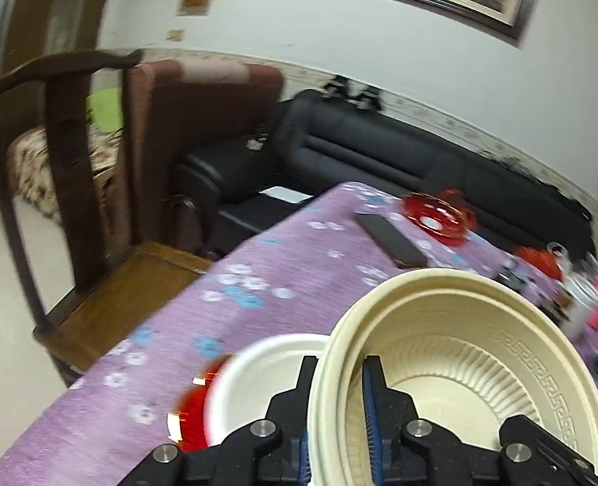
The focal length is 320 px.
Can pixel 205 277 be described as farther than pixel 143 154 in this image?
No

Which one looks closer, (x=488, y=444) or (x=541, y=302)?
(x=488, y=444)

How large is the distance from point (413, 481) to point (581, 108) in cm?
199.6

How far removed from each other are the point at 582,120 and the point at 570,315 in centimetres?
151.2

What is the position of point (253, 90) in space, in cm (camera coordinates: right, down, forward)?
(-25.2, -78.2, 151.9)

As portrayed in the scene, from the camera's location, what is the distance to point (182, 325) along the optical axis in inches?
11.67

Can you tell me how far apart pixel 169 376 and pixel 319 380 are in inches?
8.28

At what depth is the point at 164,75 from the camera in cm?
100.7

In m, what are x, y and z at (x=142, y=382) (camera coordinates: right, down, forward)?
(-0.136, 0.111, 0.231)

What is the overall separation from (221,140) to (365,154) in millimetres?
697

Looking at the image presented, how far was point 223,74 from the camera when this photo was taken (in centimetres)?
128.3

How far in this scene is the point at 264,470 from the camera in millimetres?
61

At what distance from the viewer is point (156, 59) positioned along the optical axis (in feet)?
6.794

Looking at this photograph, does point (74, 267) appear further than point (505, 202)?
No

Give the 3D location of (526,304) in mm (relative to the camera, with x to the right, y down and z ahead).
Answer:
(110, 28, 127)

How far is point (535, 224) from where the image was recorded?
1286mm

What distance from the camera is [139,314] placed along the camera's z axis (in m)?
0.634

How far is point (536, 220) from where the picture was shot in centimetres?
128.3

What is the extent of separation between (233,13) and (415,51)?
3.945 feet

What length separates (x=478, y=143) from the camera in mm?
1493

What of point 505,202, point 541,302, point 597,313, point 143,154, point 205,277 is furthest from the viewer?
point 505,202

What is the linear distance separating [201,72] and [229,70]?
198 millimetres

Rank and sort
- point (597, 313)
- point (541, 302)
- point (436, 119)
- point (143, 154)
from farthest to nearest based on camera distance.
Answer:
point (436, 119) → point (143, 154) → point (597, 313) → point (541, 302)
